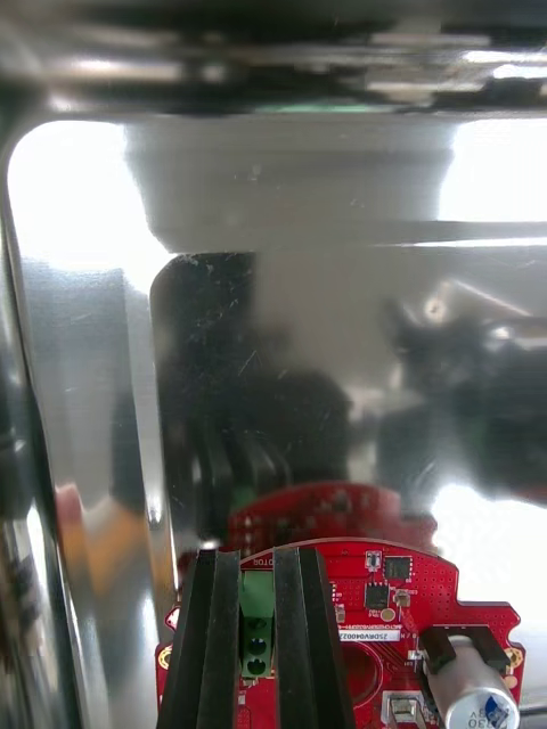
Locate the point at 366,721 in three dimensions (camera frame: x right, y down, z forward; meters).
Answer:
(0.025, 0.091, 0.109)

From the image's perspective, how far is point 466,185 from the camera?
10.5 cm

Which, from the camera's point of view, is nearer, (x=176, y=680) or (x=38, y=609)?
(x=176, y=680)

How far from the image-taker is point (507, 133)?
104 mm

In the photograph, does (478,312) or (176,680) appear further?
(478,312)

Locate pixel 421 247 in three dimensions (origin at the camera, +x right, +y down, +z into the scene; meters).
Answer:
(0.038, -0.025, 0.107)

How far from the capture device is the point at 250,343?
0.353ft

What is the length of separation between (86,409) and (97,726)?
0.094m

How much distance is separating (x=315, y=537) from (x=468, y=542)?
4.5 centimetres

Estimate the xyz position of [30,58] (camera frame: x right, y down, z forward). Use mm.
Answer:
(-47, -60, 90)

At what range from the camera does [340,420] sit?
11.4cm

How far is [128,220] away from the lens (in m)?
0.099

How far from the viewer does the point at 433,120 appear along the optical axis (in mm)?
101

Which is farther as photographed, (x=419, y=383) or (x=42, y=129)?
(x=419, y=383)

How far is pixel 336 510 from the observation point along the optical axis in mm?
120

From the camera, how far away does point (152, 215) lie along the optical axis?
99mm

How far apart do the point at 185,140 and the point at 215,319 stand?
1.56 inches

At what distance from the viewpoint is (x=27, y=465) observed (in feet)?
0.349

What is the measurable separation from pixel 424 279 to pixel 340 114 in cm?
4.3

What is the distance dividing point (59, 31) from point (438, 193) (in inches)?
3.49

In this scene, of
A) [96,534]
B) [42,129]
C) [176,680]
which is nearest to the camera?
[176,680]

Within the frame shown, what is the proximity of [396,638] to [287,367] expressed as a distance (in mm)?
70

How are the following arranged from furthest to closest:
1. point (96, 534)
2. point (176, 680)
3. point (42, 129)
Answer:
point (96, 534)
point (42, 129)
point (176, 680)
